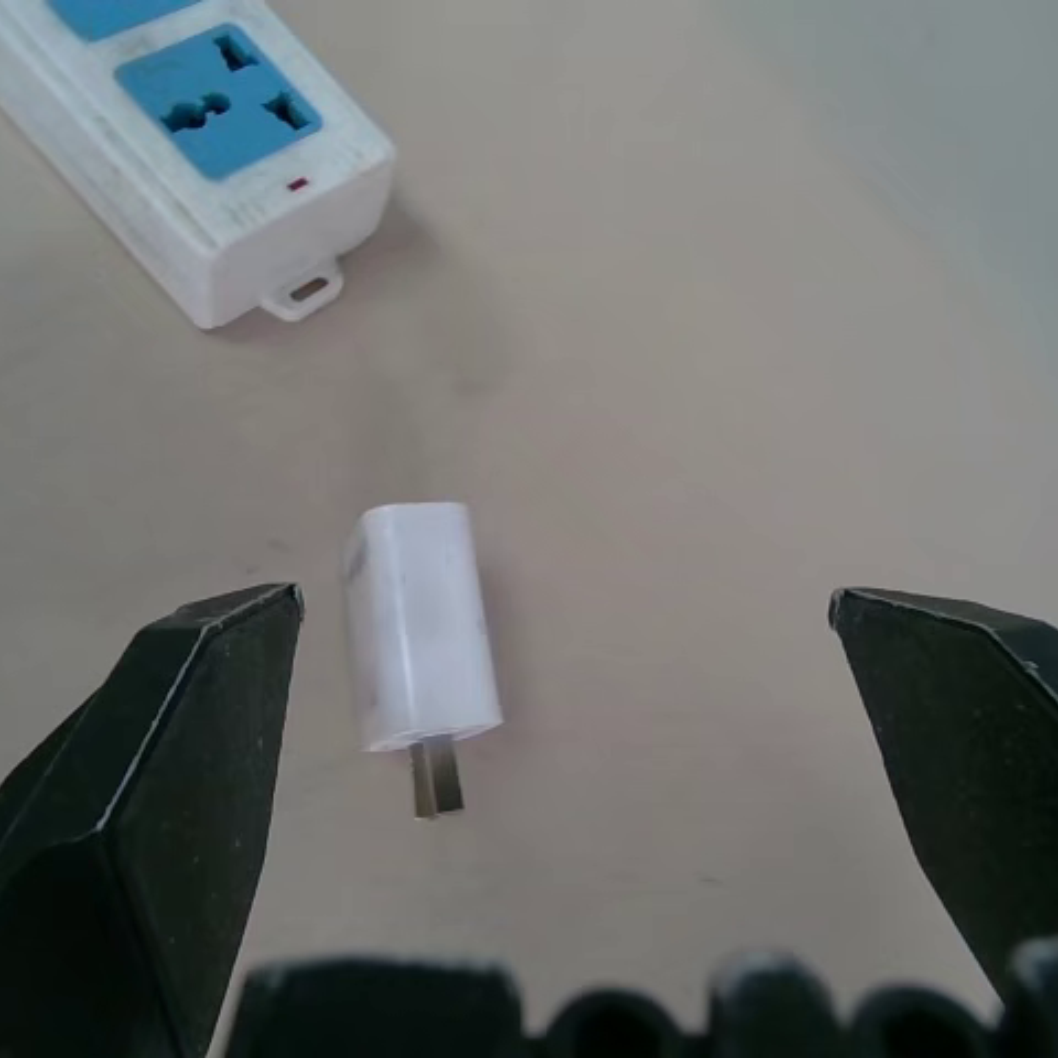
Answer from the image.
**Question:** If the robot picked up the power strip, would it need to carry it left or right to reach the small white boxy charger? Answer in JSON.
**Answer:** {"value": "right"}

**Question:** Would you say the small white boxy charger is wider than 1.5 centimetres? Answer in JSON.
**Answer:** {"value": true}

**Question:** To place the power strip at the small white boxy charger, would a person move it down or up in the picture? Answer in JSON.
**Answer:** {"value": "down"}

